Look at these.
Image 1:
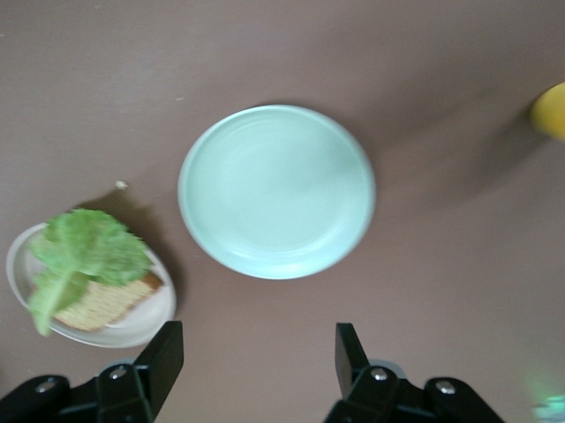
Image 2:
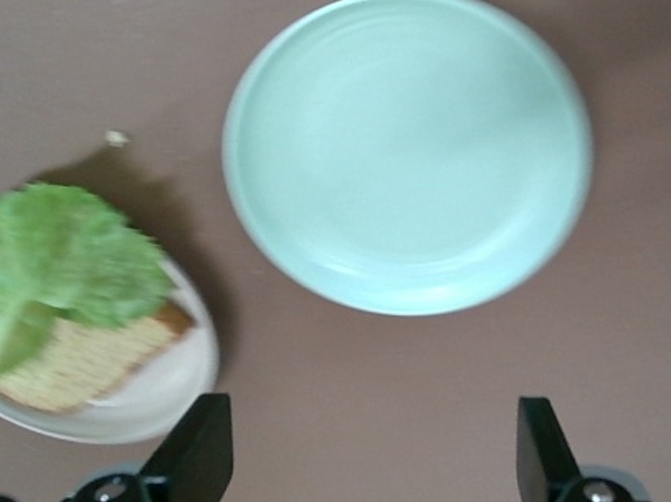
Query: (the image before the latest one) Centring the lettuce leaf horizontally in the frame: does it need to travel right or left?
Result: right
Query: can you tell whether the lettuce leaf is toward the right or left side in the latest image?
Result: left
